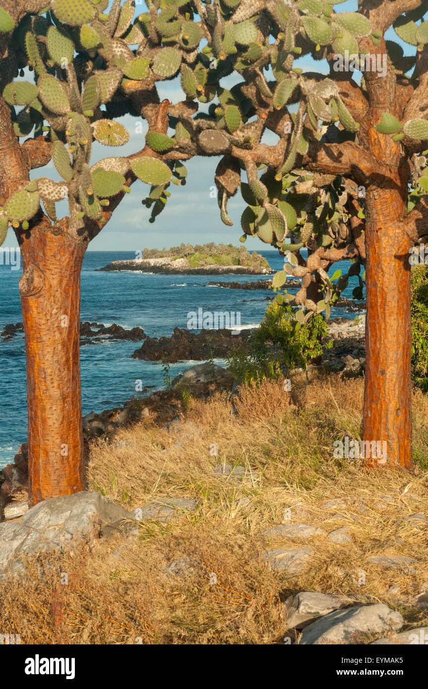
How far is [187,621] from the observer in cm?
359

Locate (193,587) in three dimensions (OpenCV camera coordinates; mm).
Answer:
(-149, 1746, 3865)

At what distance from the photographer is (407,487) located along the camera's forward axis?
5438 mm

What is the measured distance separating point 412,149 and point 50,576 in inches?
211

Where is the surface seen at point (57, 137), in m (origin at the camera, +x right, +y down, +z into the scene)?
(-1.56, -2.06, 5.36)

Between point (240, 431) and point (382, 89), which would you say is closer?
point (382, 89)

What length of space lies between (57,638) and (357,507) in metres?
3.04

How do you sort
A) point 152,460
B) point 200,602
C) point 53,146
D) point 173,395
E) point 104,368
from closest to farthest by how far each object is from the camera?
point 200,602
point 53,146
point 152,460
point 173,395
point 104,368

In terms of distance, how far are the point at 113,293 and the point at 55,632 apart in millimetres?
56172

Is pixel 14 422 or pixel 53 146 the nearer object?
pixel 53 146

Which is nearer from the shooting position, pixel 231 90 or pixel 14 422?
pixel 231 90

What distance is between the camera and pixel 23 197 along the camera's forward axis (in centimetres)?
494

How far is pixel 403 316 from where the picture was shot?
19.6 feet

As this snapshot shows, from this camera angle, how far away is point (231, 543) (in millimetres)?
4551

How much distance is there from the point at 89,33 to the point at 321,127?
2400 millimetres

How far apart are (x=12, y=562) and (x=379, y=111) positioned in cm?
570

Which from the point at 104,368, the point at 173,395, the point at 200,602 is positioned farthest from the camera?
the point at 104,368

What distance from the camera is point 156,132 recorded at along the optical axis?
5.36 metres

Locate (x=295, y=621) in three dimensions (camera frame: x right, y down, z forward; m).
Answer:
(0.54, 1.83, 3.55)

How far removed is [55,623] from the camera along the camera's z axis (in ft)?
12.1

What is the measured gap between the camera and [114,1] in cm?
512

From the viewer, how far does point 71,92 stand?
16.3ft

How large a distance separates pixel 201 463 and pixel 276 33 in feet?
15.7
